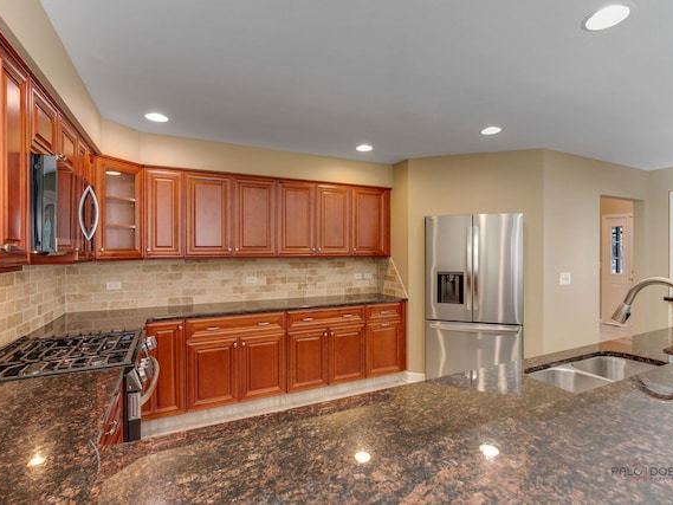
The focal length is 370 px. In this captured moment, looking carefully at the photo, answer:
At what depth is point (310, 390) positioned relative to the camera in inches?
143

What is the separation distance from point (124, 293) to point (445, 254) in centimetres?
309

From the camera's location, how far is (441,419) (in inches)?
36.7

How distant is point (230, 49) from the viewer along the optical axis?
197cm

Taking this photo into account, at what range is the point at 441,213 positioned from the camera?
4020mm

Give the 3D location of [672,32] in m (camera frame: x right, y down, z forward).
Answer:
(1.64, -1.07, 1.76)

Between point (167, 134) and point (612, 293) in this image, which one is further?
point (612, 293)

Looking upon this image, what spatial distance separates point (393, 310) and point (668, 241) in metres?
3.72

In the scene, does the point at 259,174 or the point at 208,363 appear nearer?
the point at 208,363

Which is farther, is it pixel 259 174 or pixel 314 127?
pixel 259 174

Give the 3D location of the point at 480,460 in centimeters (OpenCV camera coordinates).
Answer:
(28, 41, 72)

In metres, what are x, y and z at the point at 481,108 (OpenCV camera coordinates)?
(1.07, -1.06, 2.69)

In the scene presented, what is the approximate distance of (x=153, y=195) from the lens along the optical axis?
10.8ft

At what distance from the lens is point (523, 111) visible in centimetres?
276

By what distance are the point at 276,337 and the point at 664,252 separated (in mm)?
4959

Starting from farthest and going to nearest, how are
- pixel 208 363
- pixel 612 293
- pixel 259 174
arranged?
pixel 612 293 > pixel 259 174 > pixel 208 363

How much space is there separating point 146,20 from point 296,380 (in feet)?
9.58

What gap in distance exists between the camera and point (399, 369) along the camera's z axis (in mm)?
4036

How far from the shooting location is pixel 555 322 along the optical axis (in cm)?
375

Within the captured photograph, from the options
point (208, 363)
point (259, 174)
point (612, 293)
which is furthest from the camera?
point (612, 293)

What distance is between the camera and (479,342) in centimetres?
369

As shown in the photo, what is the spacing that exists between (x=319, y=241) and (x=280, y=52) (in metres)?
2.21

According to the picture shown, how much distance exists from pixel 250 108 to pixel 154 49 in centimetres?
84
